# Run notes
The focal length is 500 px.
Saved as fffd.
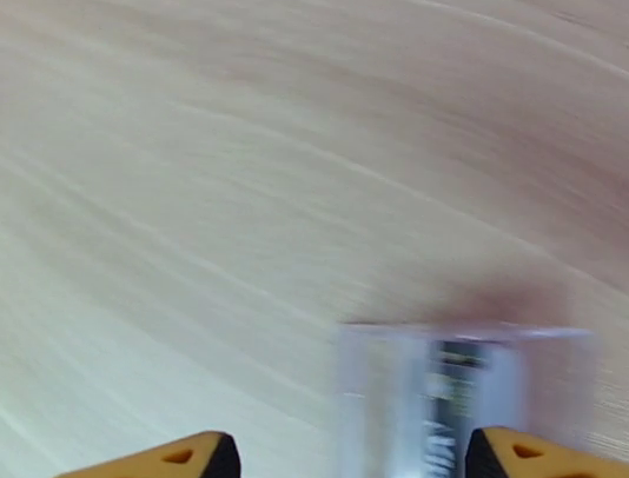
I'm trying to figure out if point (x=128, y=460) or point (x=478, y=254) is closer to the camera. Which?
Point (x=128, y=460).
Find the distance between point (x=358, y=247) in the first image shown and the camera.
About 26.7 cm.
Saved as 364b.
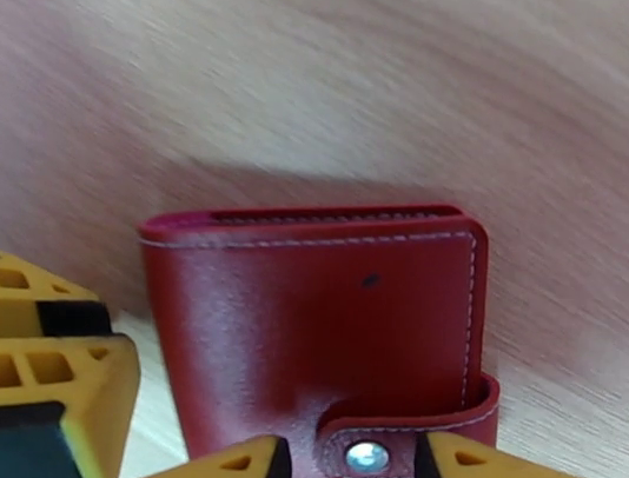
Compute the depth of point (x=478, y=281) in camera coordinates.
About 9.6 cm.
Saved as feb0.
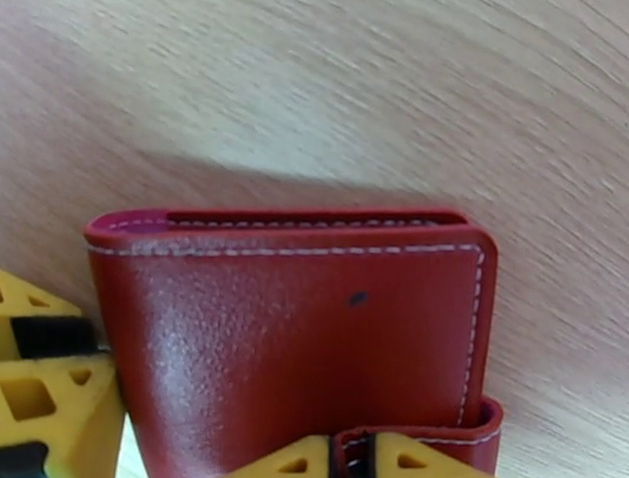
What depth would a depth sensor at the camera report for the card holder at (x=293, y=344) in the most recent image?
About 8.6 cm.
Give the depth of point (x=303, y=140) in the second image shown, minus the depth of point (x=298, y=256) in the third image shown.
2.7 cm.
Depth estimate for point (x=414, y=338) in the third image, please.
About 8.4 cm.
